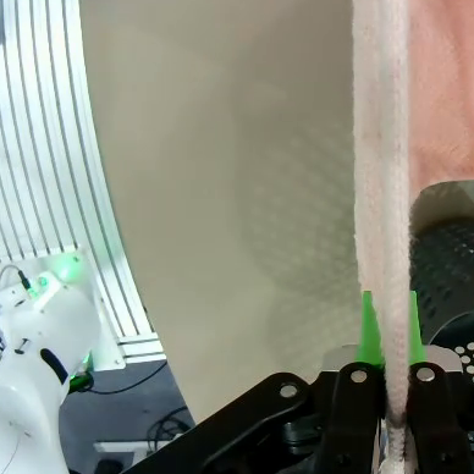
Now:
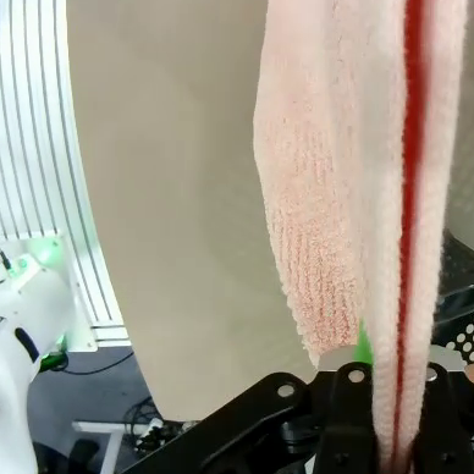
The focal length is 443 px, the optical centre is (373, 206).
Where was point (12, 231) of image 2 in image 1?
[29, 249]
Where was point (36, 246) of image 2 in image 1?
[55, 262]
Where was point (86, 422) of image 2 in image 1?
[107, 442]
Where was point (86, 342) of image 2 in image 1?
[113, 360]
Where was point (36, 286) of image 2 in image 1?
[58, 304]
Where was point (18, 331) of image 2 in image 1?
[44, 352]
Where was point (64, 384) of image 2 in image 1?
[84, 405]
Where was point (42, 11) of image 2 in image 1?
[50, 18]
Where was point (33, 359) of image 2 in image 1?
[62, 380]
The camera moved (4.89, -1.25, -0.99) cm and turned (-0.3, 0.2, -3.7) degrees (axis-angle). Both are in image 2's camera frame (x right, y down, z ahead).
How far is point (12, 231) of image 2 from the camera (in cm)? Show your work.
Same point in image 1: (29, 249)
Lens distortion: too large to triangulate
Estimated depth ≈ 59.4 cm
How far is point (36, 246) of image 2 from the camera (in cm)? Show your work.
Same point in image 1: (55, 262)
Lens distortion: too large to triangulate
Estimated depth ≈ 60.6 cm
